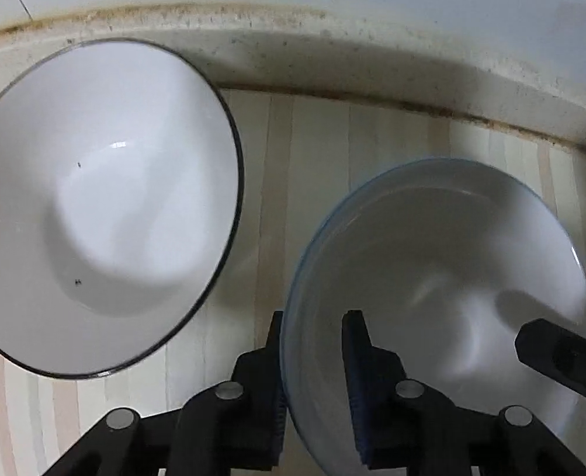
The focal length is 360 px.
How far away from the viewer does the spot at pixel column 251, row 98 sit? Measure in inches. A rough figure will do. 7
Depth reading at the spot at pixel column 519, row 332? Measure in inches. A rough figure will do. 4
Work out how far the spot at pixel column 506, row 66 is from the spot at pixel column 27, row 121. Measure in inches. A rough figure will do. 9
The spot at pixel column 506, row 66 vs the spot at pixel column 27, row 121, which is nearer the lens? spot at pixel column 27, row 121
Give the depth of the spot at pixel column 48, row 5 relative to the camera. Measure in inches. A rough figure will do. 5
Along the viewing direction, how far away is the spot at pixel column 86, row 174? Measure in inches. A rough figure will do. 6
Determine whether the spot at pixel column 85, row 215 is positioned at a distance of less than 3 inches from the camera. Nope.
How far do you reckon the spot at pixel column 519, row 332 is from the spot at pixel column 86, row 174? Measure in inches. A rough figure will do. 8
